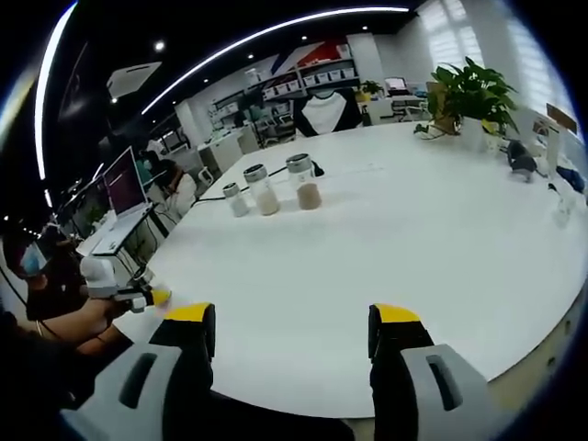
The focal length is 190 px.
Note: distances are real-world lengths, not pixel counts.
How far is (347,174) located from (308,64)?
485.0 centimetres

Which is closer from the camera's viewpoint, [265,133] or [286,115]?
[286,115]

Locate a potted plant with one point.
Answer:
(470, 96)

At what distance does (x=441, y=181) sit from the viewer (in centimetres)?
37.6

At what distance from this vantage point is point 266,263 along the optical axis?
35.6cm

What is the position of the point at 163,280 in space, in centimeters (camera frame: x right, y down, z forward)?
(-33.2, 15.7, 40.0)

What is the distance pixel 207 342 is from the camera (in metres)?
0.08

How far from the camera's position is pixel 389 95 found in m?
2.30

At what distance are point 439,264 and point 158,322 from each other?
0.53m

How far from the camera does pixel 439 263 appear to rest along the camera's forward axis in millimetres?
228

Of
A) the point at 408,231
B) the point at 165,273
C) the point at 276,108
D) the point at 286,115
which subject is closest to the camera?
the point at 408,231

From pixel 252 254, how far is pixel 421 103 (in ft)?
9.71

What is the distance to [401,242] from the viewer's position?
0.952ft

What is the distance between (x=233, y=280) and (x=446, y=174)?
0.59m

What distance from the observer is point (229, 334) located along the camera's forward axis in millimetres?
247

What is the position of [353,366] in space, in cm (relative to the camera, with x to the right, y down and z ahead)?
(7.1, 16.8, 16.7)

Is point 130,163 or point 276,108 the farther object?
point 276,108

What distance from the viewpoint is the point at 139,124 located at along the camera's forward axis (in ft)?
4.35
